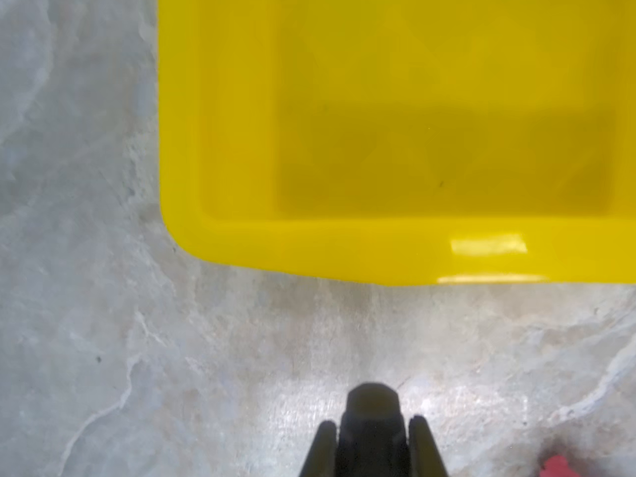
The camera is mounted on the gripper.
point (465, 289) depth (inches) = 6.2
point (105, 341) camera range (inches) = 7.1
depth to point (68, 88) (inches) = 6.9
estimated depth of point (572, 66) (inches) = 5.5
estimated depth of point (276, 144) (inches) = 6.3
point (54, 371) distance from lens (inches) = 7.3
